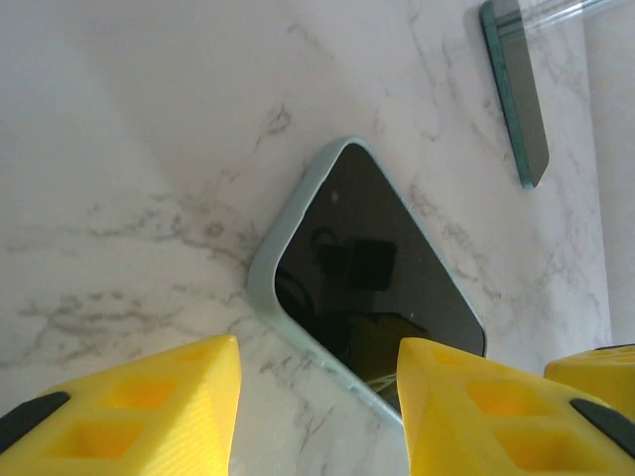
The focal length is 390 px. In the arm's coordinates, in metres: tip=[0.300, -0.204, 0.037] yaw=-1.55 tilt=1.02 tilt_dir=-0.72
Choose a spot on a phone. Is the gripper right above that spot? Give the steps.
Phone: at (349, 278)
Where the gripper would land: (252, 347)
Error right in the image ≈ 0.034 m
Error up in the image ≈ 0.021 m
Image right, in the arm's axes = (cos(yaw), sin(yaw)) = (cos(-1.55), sin(-1.55)) = (0.021, -1.000)
Image up, in the arm's axes = (-sin(yaw), cos(yaw)) = (1.000, 0.021)
Move = error right * image right + error up * image up = 0.034 * (0.021, -1.000) + 0.021 * (1.000, 0.021) = (0.022, -0.034) m
Goal = tip + move = (0.300, -0.204) + (0.022, -0.034) = (0.322, -0.238) m
Distance to move = sqrt(0.022^2 + (-0.034)^2) = 0.040 m
Lined up (within 0.02 m)? 0.040 >= 0.02, so no
